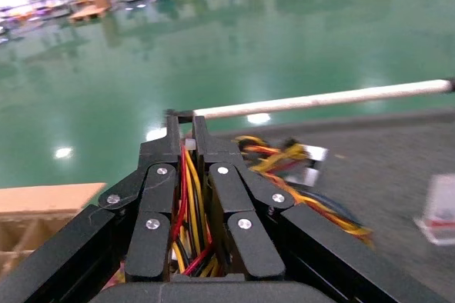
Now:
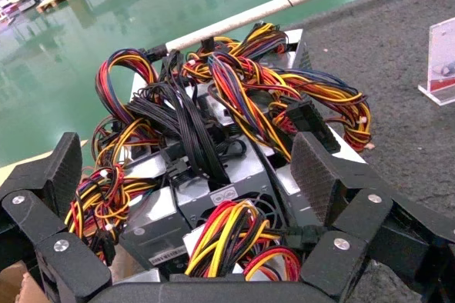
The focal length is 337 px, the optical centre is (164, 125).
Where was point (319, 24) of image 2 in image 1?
[338, 128]
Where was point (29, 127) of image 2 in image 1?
[35, 132]
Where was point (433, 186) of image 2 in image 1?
out of view
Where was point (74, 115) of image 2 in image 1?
[81, 132]
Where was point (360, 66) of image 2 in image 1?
[368, 182]
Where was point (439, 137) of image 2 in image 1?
[428, 275]
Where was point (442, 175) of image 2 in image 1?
out of view
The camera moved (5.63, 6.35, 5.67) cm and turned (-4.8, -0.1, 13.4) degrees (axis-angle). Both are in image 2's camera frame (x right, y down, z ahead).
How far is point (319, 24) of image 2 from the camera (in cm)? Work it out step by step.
Same point in image 1: (338, 128)
Lens distortion: small
Corrected for the turn = (338, 128) rotated by (4.8, 0.1, -13.4) degrees = (333, 59)
Disparity in y = 59 - 24 = 35 px
Pixels from centre = 59 - 125 = -66 px
Depth = (focal length * move down - pixels from centre * move ahead) / disparity = (337 * 6.35 - (-66) * 5.67) / 35 = (2139.95 - (-374.22)) / 35 = 2514.17 / 35 = 71.8 cm
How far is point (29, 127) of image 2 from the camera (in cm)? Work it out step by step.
Same point in image 1: (35, 132)
Lens distortion: small
Corrected for the turn = (35, 132) rotated by (4.8, 0.1, -13.4) degrees = (38, 134)
Disparity in x = 38 - 29 = 9 px, too small to triangulate
Depth by eye ≈ 302.4 cm
